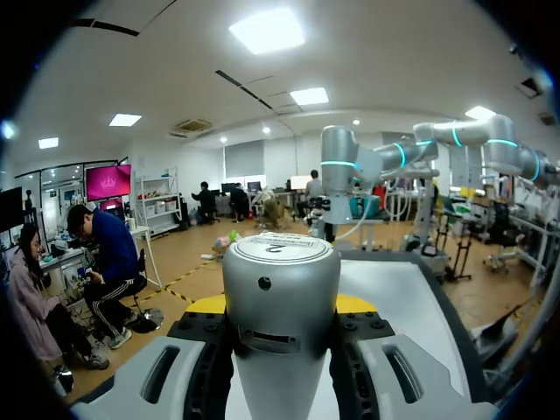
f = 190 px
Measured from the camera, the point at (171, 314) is 1.30 metres away.
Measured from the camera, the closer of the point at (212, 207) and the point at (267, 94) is the point at (267, 94).
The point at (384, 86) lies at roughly 2.11 metres from the camera.
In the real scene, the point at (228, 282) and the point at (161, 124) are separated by 4.49 metres, point to point.
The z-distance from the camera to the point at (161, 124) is 3.04 metres.
